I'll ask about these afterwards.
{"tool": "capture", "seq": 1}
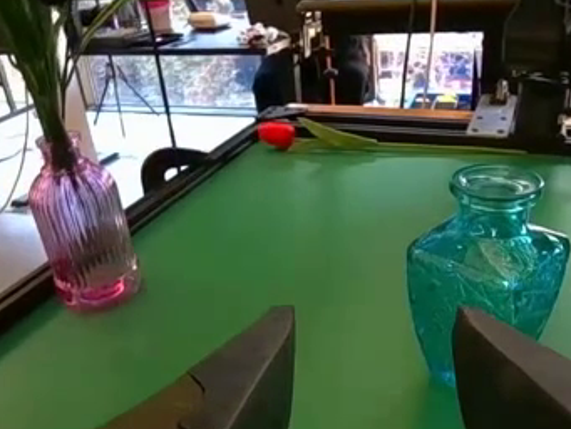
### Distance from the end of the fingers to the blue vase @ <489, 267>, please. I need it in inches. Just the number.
7.0

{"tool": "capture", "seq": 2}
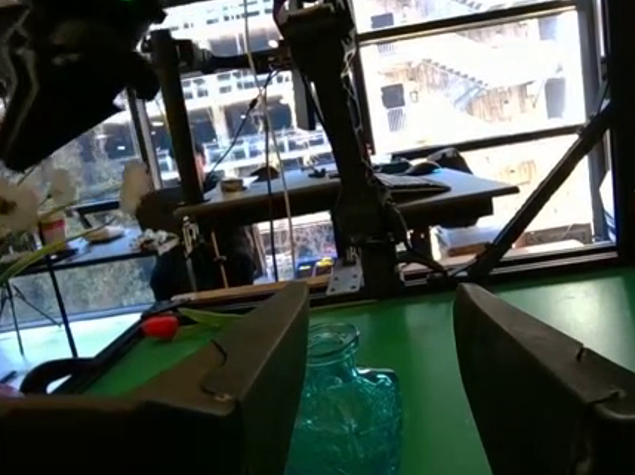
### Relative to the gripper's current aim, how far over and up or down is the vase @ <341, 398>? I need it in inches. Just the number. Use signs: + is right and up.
[-0.4, -5.5]

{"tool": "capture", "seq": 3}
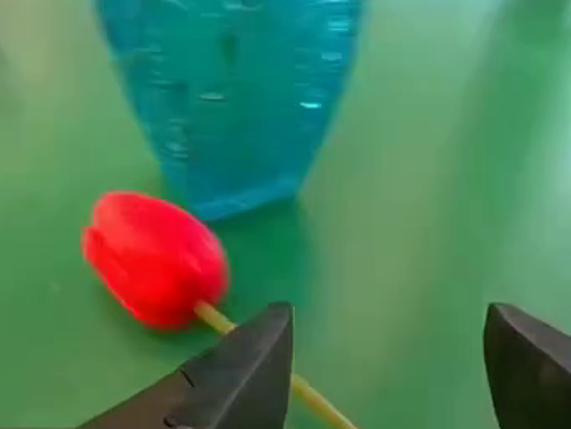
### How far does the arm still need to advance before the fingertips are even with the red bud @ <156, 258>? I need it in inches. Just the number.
2.4

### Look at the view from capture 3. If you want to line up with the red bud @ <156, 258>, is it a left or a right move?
left

